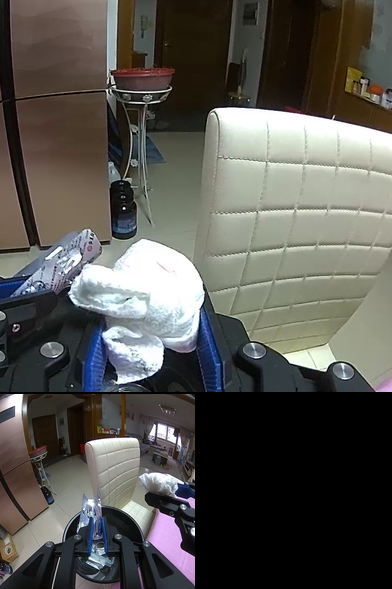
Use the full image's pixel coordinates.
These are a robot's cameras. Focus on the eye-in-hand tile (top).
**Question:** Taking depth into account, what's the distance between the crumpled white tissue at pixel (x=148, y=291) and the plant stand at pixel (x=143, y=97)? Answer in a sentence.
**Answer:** In the real scene, the crumpled white tissue at pixel (x=148, y=291) and the plant stand at pixel (x=143, y=97) are separated by 146.1 centimeters, point to point.

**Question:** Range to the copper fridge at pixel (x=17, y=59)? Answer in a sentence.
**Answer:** The estimated depth of the copper fridge at pixel (x=17, y=59) from the camera is 93.0 centimeters.

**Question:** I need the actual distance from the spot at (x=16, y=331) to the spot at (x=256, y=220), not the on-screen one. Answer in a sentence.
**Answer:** In the real scene, the spot at (x=16, y=331) and the spot at (x=256, y=220) are separated by 31.7 centimeters, point to point.

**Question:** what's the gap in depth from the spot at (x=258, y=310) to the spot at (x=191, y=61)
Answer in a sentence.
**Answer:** From the viewpoint, the spot at (x=191, y=61) is farther than the spot at (x=258, y=310) by approximately 330.6 centimeters.

